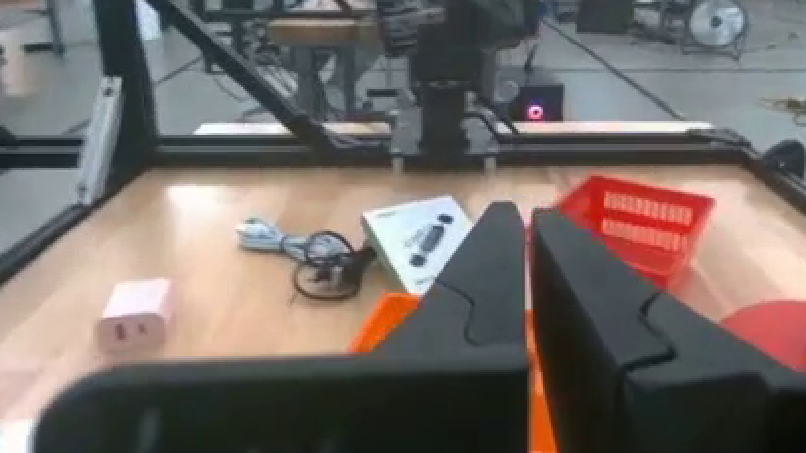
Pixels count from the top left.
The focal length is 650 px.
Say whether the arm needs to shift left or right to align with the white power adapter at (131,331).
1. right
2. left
2

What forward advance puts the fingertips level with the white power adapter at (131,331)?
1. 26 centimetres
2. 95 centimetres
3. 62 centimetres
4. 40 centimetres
1

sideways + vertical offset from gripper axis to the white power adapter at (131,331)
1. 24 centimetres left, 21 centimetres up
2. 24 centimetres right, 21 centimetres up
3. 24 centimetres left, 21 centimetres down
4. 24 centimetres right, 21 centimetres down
3

